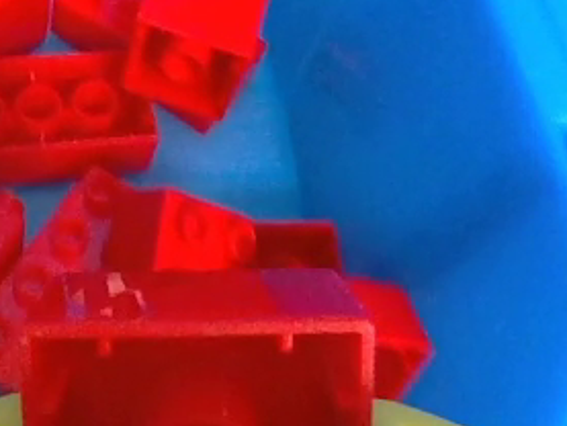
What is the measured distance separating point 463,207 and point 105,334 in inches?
4.92

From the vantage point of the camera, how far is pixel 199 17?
0.207m

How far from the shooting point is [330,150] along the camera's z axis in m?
0.238

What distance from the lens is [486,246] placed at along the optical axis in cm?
17.1

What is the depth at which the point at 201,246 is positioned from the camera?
0.634ft

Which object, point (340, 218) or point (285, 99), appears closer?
point (340, 218)

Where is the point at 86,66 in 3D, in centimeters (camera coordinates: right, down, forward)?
(-5.7, -4.3, 22.6)

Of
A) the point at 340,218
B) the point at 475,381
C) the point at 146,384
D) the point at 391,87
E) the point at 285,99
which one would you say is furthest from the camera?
the point at 285,99

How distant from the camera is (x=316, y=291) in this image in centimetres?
7.6

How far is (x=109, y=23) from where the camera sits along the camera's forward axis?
9.34 inches

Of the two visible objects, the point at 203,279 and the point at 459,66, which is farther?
the point at 459,66

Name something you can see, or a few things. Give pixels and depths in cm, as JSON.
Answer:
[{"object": "red brick", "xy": [195, 422], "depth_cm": 6.7}, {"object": "divider", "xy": [416, 54], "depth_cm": 19.5}]

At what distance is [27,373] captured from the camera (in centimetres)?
6.6

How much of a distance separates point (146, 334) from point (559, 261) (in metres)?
0.104

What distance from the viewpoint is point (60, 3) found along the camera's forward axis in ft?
0.777

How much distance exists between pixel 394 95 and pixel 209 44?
49 millimetres

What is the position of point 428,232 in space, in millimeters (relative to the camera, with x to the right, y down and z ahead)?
(33, 4, 191)

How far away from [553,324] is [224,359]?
0.326 ft
